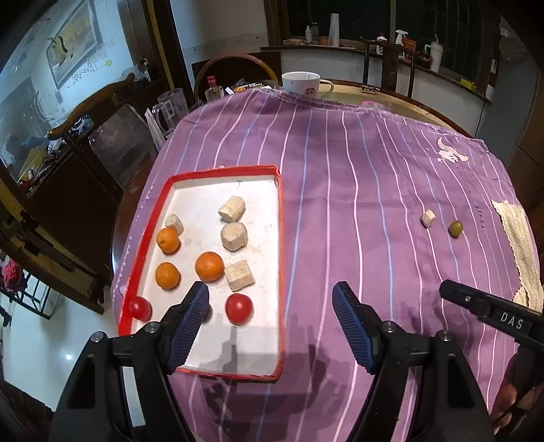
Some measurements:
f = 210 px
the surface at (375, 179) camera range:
327 mm.
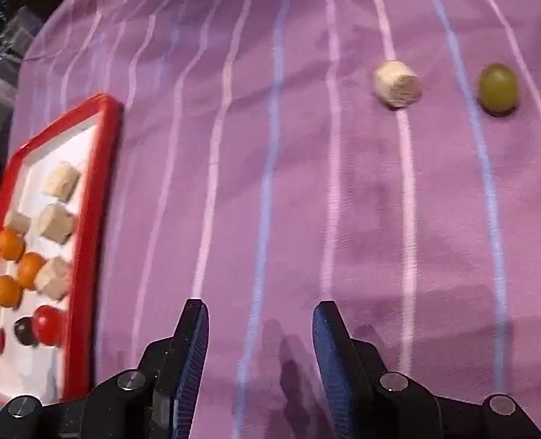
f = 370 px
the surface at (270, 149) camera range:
234 mm.
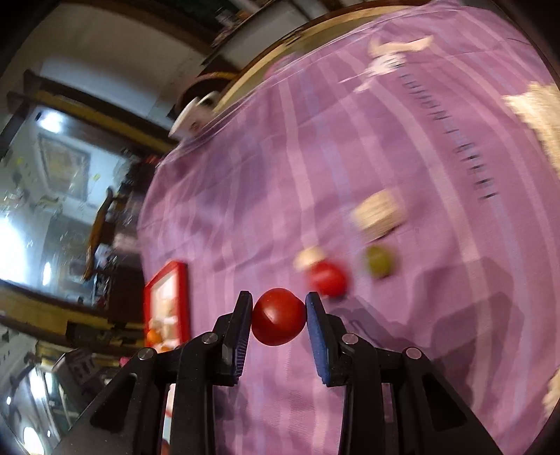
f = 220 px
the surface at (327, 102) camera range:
237 mm.
